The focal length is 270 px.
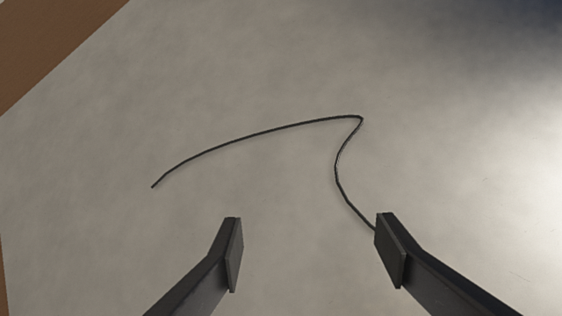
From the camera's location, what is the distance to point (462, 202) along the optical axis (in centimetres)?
28.4

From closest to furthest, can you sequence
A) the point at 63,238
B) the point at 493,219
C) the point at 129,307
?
the point at 493,219 < the point at 129,307 < the point at 63,238

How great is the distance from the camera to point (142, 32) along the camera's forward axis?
22.33 inches

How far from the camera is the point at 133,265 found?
39.0 cm

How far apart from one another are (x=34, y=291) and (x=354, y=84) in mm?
596

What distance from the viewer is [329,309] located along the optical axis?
292 millimetres

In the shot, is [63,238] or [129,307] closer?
[129,307]

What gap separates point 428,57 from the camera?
1.139 ft

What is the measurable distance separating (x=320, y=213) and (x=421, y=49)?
10.00 inches

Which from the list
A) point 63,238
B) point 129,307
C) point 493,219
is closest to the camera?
point 493,219

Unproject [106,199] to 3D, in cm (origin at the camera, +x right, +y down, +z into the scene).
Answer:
(-29.1, 7.0, 44.8)

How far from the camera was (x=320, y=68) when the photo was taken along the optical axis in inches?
15.59

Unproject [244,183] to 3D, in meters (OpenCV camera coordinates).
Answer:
(-0.051, 0.036, 0.374)

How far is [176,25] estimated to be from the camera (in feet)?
1.763

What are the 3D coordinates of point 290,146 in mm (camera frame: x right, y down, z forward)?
(13, -16, 370)

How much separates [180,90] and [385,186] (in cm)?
37.3

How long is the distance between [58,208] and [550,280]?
0.683m

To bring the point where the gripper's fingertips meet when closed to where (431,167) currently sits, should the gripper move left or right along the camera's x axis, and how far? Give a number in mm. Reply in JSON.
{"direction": "right", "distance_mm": 157}

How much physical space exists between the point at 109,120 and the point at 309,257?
0.451m

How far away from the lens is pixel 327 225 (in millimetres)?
321

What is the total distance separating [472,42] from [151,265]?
1.704 feet

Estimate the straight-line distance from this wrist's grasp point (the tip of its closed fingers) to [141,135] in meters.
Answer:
0.425

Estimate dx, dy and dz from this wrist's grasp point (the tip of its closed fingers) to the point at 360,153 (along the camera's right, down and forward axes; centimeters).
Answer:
(8.5, -4.4, 19.4)

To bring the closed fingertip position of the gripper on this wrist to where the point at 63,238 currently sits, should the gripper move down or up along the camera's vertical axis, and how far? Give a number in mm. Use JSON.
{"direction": "down", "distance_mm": 97}

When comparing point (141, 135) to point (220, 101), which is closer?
point (220, 101)

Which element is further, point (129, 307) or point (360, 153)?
point (129, 307)

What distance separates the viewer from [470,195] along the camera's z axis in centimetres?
28.4
